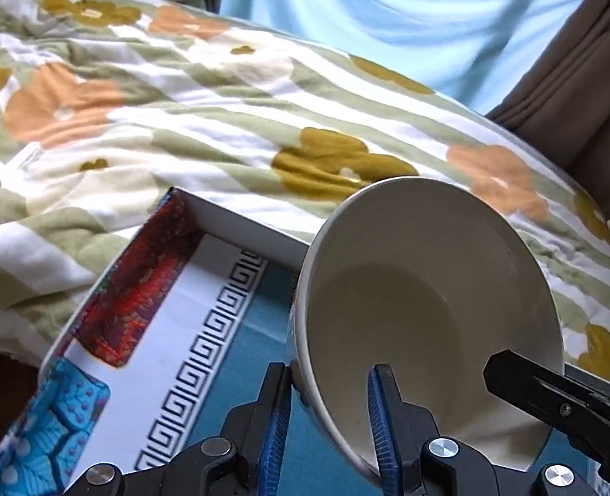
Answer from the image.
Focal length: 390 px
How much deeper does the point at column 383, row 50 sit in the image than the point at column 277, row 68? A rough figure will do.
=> 371 mm
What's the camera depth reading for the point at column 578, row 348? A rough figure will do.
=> 602 mm
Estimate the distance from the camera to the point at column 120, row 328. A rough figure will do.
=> 260 mm
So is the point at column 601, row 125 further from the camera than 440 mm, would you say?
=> Yes
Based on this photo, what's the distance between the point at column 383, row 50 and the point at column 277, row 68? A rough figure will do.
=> 572 mm
